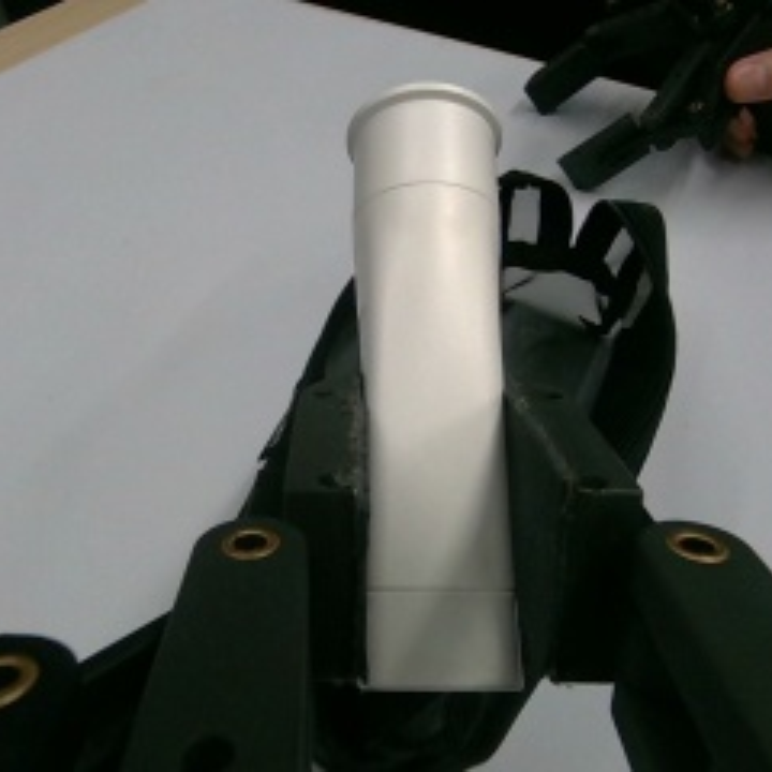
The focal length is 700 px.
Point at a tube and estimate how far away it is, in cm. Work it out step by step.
Location: (429, 323)
Edge pixels: (364, 389), (499, 384)
Size in the image = √((499 − 364)² + (389 − 384)²) = 135 px
Physical size ≈ 2.0 cm
Depth = focal length × physical size / size in the image = 700 × 2.0 / 135 = 10.4 cm
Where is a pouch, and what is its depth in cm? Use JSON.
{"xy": [622, 303], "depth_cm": 26.7}
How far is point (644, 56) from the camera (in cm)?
38.5
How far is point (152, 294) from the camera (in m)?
0.299
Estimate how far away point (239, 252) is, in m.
0.320
